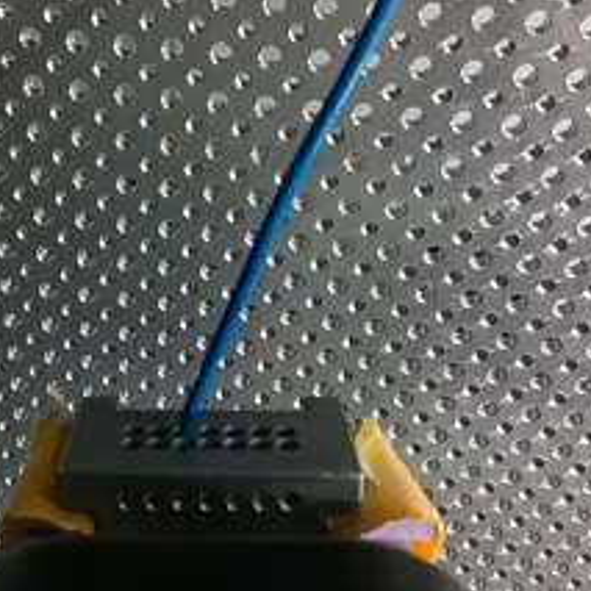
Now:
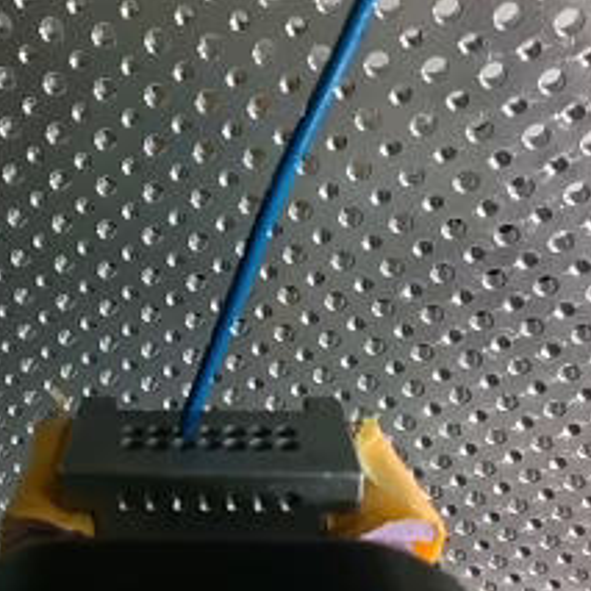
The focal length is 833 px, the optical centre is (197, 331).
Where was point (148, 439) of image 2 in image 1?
on the gripper
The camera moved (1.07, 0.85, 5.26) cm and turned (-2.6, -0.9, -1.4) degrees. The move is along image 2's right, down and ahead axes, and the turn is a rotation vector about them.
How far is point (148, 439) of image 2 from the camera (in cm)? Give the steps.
Match in image 1: it moves with the camera, so can't triangulate
Depth ≈ 11.9 cm
